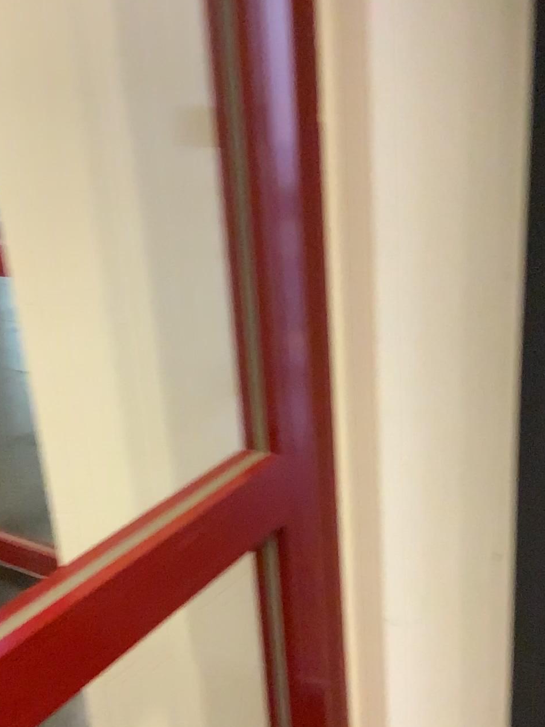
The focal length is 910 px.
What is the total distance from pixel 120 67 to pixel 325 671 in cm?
83

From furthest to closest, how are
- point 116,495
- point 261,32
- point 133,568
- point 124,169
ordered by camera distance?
point 116,495 > point 124,169 > point 261,32 > point 133,568

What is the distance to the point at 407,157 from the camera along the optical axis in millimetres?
1084

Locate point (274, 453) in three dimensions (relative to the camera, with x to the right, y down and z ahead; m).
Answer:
(0.00, 0.11, 1.09)

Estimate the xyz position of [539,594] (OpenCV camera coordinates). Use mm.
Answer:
(469, 405, 1597)

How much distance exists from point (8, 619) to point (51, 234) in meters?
0.85

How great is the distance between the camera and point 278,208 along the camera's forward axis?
104 cm

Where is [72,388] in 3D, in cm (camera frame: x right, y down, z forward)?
(-34, 4, 156)

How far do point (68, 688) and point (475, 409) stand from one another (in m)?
0.83

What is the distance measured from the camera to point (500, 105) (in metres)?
1.26

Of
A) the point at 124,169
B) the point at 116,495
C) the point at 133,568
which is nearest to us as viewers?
the point at 133,568

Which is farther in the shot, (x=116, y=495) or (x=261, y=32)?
(x=116, y=495)

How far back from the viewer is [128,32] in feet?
3.92

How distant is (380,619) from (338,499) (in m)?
0.24

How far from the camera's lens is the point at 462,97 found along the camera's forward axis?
1.21 metres

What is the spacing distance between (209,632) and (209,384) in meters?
0.45

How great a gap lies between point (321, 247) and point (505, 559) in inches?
30.8

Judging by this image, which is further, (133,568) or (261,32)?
(261,32)

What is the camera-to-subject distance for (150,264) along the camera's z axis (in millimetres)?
1249

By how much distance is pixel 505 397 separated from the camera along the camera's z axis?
1.44 meters

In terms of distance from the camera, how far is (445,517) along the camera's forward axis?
129 cm

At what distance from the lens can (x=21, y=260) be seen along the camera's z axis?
1512 millimetres
